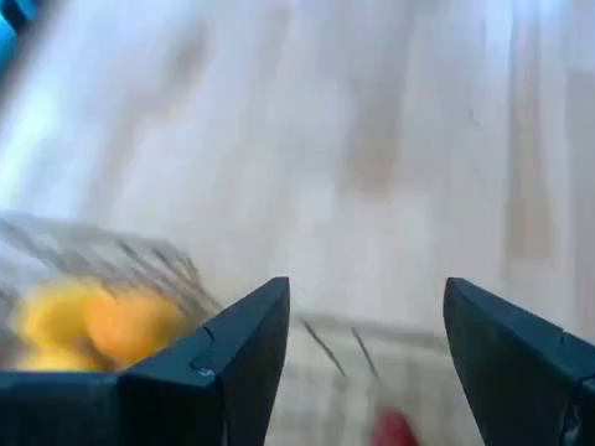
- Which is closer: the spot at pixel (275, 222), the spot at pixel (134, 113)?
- the spot at pixel (275, 222)
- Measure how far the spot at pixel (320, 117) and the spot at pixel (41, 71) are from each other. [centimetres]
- about 37.5 centimeters
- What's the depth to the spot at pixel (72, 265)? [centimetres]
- about 40.0 centimeters
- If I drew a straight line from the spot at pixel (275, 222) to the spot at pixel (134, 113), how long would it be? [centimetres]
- about 22.1 centimeters
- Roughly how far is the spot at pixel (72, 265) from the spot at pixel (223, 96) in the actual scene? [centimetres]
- about 22.8 centimeters
